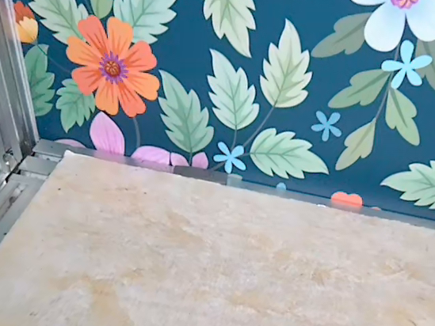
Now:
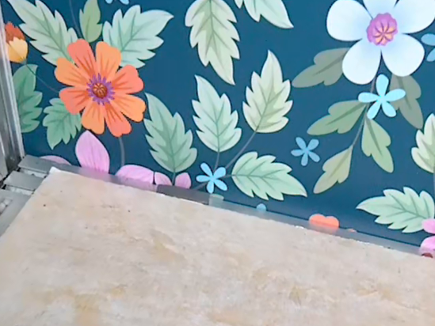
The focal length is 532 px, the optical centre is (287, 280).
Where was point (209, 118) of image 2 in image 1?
[225, 94]
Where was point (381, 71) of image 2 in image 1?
[406, 36]
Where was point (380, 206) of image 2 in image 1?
[406, 181]
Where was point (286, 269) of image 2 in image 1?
[308, 249]
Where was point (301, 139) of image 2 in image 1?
[321, 113]
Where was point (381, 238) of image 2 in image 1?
[407, 215]
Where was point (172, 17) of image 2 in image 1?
out of view
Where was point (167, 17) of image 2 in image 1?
out of view
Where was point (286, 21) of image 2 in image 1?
out of view
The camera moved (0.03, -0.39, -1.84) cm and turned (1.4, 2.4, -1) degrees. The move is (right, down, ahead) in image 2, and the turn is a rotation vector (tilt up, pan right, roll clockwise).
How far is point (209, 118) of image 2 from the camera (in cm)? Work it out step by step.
In image 1: (225, 94)
Lens distortion: small, but non-square pixels can throw off triangulation
Depth by eye ~ 50.6 cm
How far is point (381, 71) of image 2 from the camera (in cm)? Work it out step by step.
In image 1: (406, 36)
Lens distortion: small, but non-square pixels can throw off triangulation
Depth by eye ~ 46.3 cm
